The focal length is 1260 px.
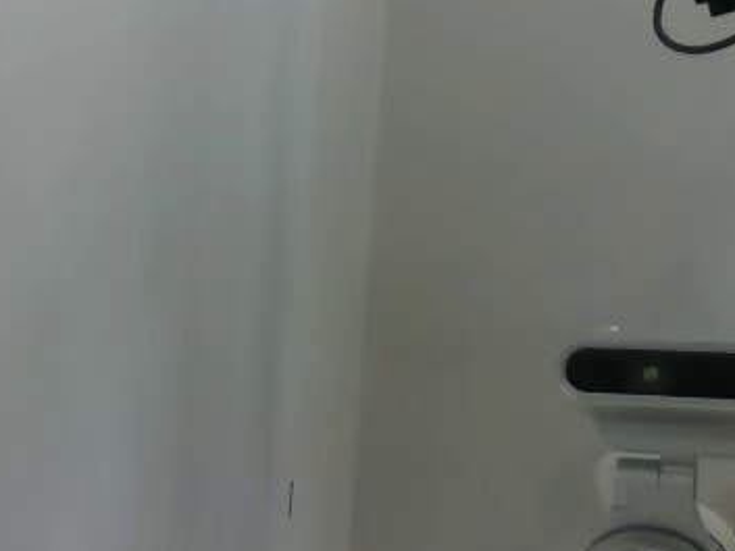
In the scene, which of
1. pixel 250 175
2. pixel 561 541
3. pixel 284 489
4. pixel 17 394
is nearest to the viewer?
pixel 17 394

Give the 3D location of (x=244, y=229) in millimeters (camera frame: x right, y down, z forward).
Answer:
(-117, -44, 1205)

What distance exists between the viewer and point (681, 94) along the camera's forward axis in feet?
5.781

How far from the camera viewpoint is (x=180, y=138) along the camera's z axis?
1.020 metres

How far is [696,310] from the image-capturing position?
5.713 ft

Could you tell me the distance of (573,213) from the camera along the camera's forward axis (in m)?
1.774

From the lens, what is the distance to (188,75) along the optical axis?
102.7 cm

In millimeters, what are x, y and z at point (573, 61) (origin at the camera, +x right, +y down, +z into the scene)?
(280, -294, 1788)

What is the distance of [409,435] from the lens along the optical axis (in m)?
1.789

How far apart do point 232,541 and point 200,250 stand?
1.038 ft

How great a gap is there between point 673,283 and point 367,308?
0.414 metres

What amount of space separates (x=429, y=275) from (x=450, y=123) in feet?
0.709

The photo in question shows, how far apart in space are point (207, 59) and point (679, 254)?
88.9 centimetres

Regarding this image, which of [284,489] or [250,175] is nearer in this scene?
[250,175]

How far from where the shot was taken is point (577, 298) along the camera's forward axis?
1.766 m

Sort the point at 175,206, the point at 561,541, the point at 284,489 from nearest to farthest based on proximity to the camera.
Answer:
the point at 175,206 → the point at 284,489 → the point at 561,541

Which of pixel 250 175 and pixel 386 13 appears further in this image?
pixel 386 13

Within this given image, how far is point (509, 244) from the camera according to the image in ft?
5.856

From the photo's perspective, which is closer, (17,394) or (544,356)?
(17,394)

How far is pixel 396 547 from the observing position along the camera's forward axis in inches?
70.12

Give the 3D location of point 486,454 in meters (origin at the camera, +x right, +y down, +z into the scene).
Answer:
(0.164, 0.249, 1.770)

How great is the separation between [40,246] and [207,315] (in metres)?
0.331

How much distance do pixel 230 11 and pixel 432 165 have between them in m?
0.724
